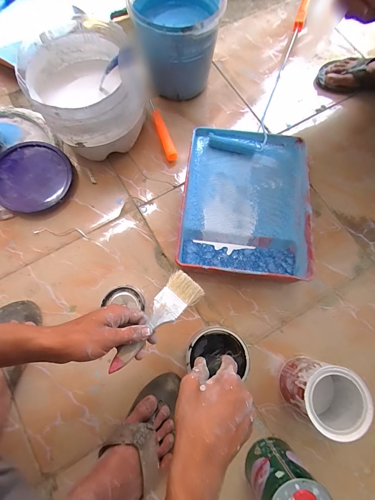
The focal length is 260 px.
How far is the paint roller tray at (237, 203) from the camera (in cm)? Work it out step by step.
Opposite edges: (245, 131), (245, 274)
Actual span ≈ 32.5 cm
Span in pixels = 274 - 131 = 143 px
Depth = focal length · actual span / span in pixels = 260 · 32.5 / 143 = 59.1 cm
